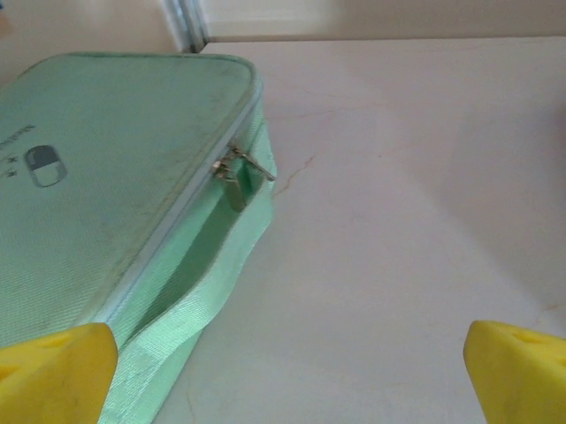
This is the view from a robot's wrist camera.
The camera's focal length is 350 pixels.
> camera to the case at (x=97, y=177) distance pls
Use inches.
7 inches
> How far does the camera sit from the point at (x=443, y=106)? Use inches.
13 inches
> What distance separates the point at (x=363, y=281) from the camera? Use inches.
9 inches
> From the viewpoint of this shot, is the point at (x=392, y=261) under 6.1 inches away? True or false?
false
> what is distance of the point at (x=258, y=376) to the camera
Use inches.
7 inches
